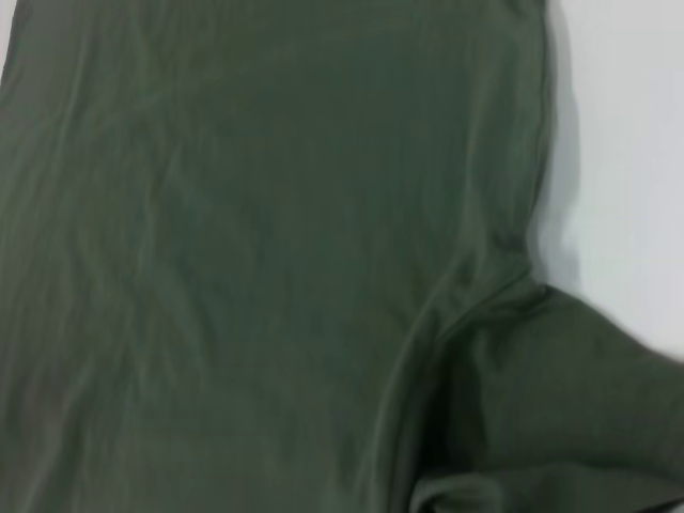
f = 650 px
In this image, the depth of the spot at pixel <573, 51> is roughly 275 mm.
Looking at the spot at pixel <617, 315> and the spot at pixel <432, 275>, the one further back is the spot at pixel <432, 275>.
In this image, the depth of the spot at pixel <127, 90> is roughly 479 mm.
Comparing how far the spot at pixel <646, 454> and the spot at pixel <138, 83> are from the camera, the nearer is the spot at pixel <646, 454>.
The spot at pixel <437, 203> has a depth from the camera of 285 mm.
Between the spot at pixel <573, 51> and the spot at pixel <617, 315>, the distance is 116 mm.
